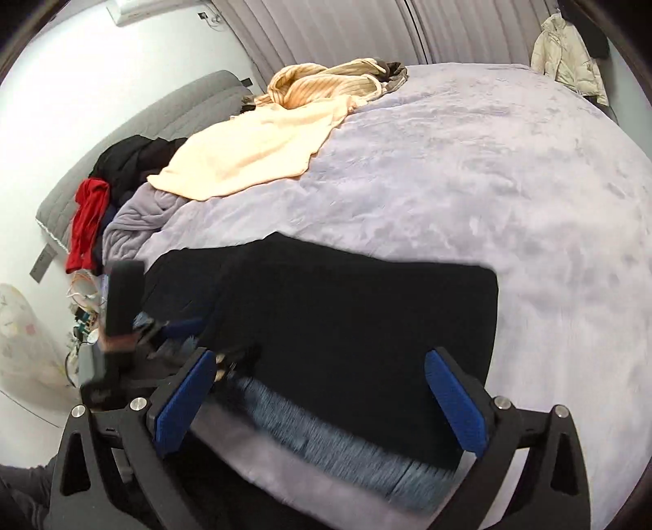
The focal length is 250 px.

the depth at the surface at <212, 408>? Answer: approximately 8.7 in
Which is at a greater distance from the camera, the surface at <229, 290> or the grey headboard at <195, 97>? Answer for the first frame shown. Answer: the grey headboard at <195, 97>
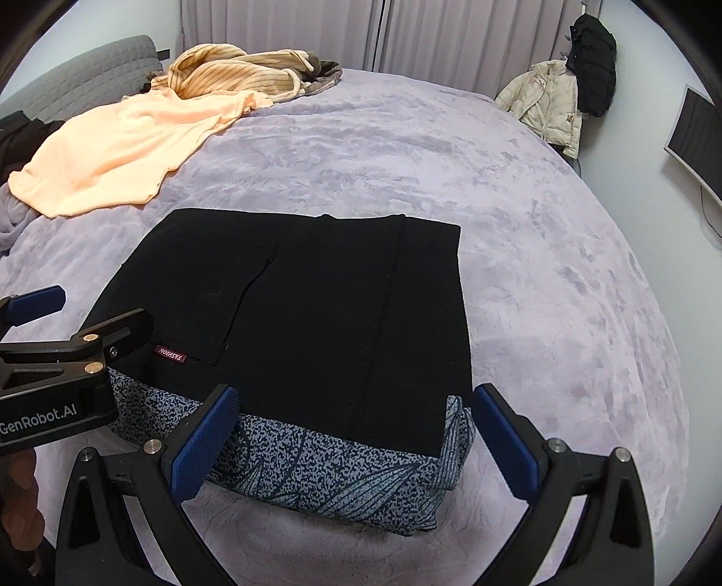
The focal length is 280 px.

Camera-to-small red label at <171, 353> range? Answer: approximately 5.0 in
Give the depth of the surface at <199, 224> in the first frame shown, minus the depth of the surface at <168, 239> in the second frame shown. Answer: 13.7 in
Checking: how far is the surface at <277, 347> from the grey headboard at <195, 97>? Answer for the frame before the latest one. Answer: approximately 68.1 in
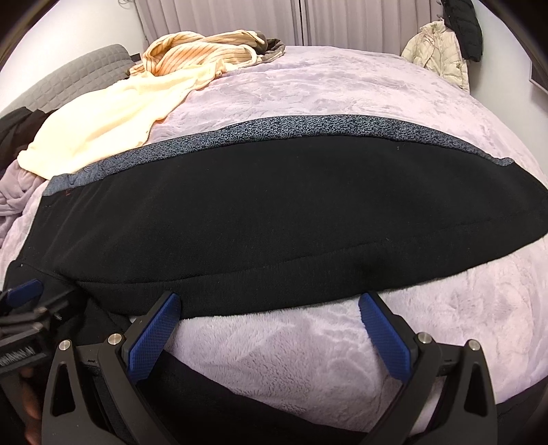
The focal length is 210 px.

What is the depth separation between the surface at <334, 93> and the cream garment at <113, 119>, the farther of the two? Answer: approximately 3.9 in
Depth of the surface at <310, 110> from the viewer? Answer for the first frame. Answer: approximately 26.3 in
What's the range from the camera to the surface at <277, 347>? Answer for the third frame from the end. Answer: approximately 8.4 in
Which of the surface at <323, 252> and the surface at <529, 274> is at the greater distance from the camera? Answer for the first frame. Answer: the surface at <323, 252>
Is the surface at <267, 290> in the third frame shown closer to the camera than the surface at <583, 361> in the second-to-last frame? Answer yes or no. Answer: yes
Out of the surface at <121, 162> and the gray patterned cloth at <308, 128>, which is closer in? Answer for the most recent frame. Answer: the gray patterned cloth at <308, 128>
